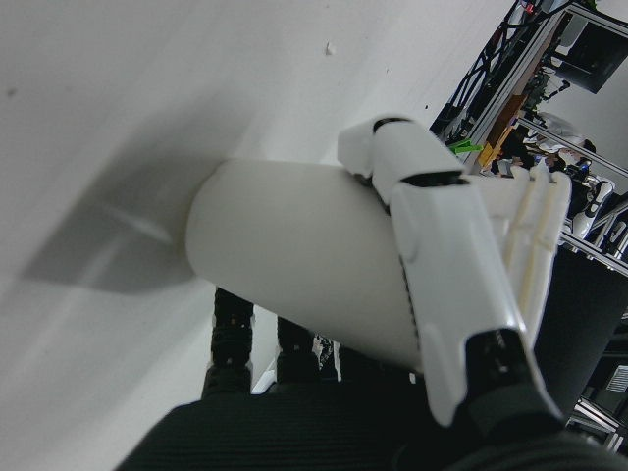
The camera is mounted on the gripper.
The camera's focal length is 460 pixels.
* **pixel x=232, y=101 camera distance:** 0.162 m
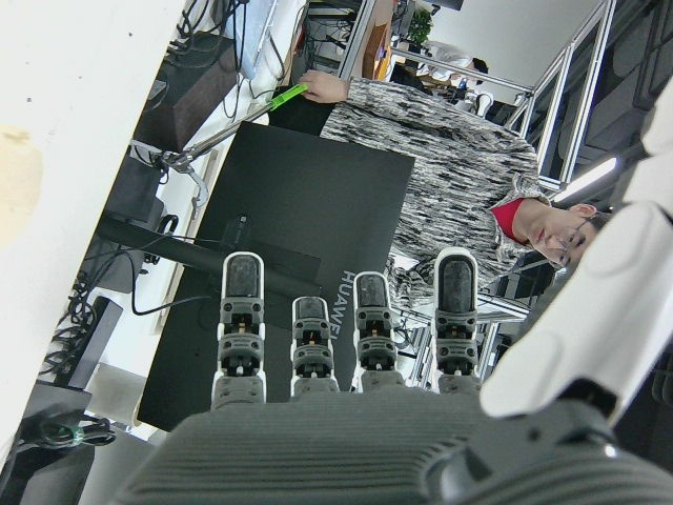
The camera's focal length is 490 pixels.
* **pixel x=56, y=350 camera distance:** 0.633 m
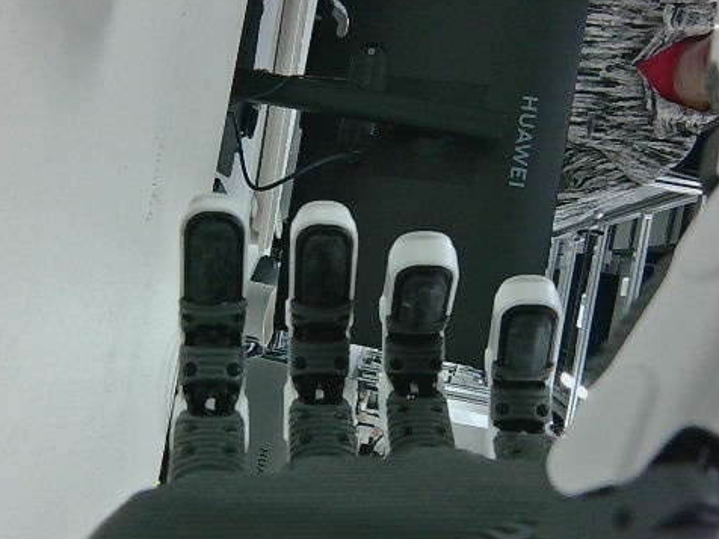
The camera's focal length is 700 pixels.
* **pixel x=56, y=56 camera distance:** 0.341 m
